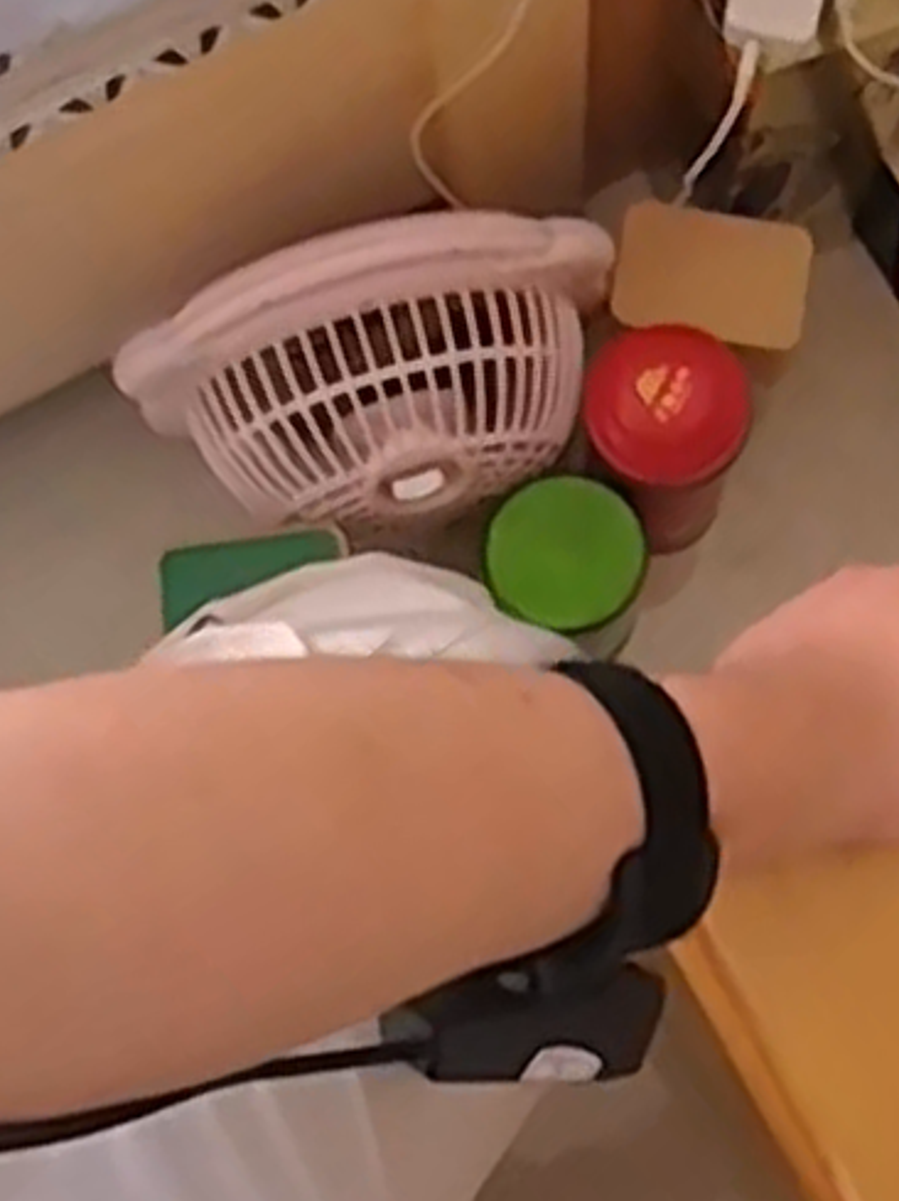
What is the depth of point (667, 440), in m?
0.880
